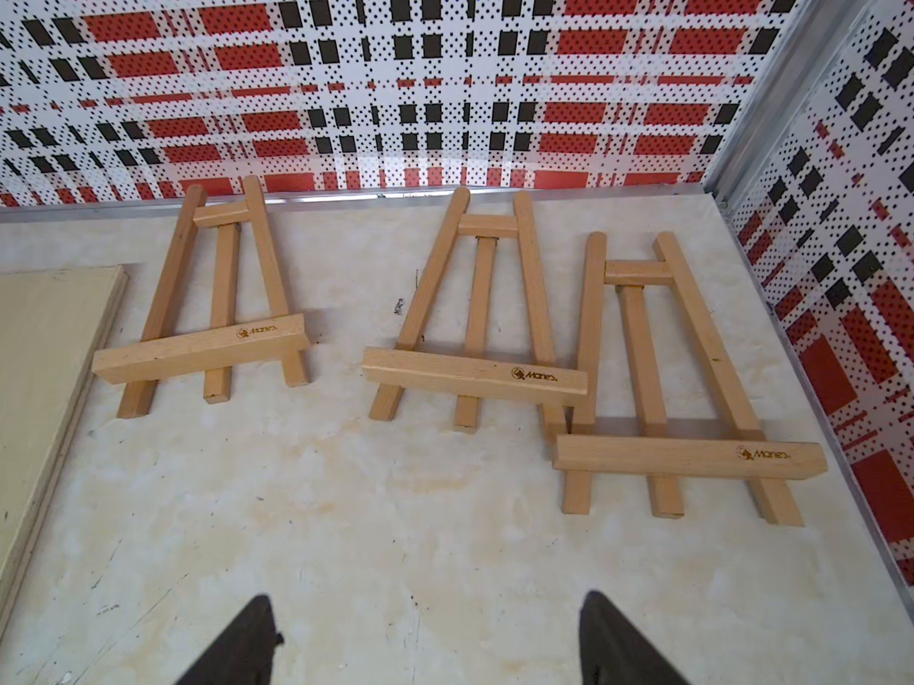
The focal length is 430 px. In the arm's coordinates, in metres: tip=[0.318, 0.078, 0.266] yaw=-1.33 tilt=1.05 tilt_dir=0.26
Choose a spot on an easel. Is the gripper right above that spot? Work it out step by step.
Easel: at (163, 356)
Spot straight below the gripper: (434, 666)
Error right in the image ≈ -0.245 m
Error up in the image ≈ 0.218 m
Image right, in the arm's axes = (cos(yaw), sin(yaw)) = (cos(-1.33), sin(-1.33)) = (0.238, -0.971)
Image up, in the arm's axes = (-sin(yaw), cos(yaw)) = (0.971, 0.238)
Move = error right × image right + error up × image up = -0.245 × (0.238, -0.971) + 0.218 × (0.971, 0.238) = (0.153, 0.290) m
New position = tip + move = (0.318, 0.078) + (0.153, 0.290) = (0.471, 0.368) m
Length of the move = √(0.153² + 0.290²) = 0.328 m
Lined up (within 0.02 m)? 0.328 ≥ 0.02, so no
